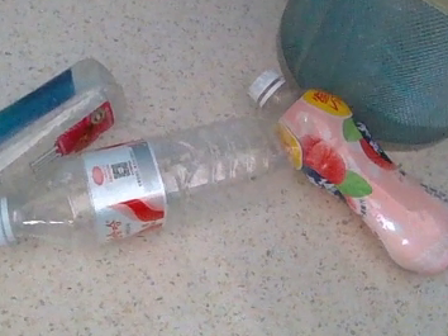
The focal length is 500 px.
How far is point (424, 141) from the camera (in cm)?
44.8
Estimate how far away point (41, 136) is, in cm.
35.9
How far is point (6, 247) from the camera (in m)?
0.360
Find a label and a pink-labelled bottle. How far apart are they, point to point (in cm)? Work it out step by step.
Label: pixel (125, 184), depth ≈ 33.7 cm
Pink-labelled bottle: pixel (424, 232), depth ≈ 36.8 cm
Difference in the image plane ≈ 22.1 cm
Depth difference = 36.8 - 33.7 = 3.1 cm
Distance = √(difference in the image plane² + depth difference²) = √(22.1² + 3.1²) = 22.3 cm
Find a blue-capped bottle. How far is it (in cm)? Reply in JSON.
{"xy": [52, 123], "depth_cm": 36.4}
